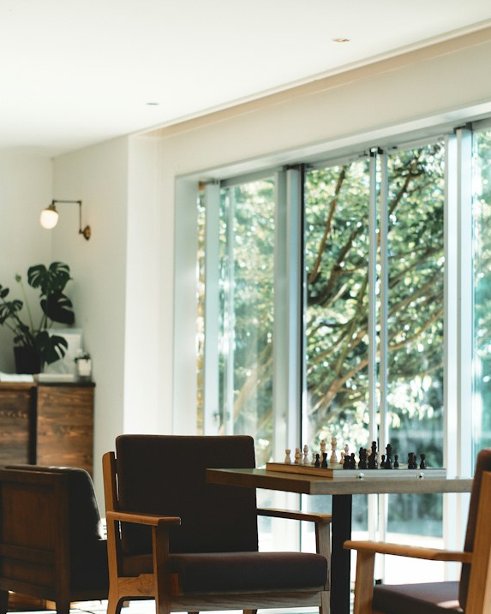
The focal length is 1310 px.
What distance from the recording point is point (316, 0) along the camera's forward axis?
6.42m

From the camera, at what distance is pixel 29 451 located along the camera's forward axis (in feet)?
31.9

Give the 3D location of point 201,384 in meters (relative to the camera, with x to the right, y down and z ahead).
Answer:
(-0.32, 0.57, 9.61)

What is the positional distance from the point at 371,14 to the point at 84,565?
306 cm

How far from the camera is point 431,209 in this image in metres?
7.71

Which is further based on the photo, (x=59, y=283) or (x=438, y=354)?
(x=59, y=283)

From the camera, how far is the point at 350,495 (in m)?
4.06

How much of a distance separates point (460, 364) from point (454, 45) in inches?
68.8

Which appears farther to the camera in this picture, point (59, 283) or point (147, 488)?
point (59, 283)

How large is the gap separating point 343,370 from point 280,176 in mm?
1512

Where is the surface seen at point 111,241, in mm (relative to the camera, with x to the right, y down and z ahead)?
(-1003, -494, 9919)

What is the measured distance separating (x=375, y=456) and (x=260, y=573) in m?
0.61

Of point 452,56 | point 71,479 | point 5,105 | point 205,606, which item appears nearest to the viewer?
point 205,606

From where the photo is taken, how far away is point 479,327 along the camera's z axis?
24.1ft

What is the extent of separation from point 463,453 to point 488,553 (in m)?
4.18

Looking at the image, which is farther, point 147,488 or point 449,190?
point 449,190

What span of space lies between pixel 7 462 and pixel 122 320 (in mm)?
1344

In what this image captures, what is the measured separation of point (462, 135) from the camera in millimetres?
7508

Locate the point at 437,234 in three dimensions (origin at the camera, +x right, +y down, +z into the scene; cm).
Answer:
(112, -42, 766)

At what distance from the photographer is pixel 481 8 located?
21.4 ft

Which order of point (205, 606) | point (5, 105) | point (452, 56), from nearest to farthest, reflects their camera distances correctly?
point (205, 606)
point (452, 56)
point (5, 105)

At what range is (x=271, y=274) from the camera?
906cm

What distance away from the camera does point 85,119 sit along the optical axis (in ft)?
30.6
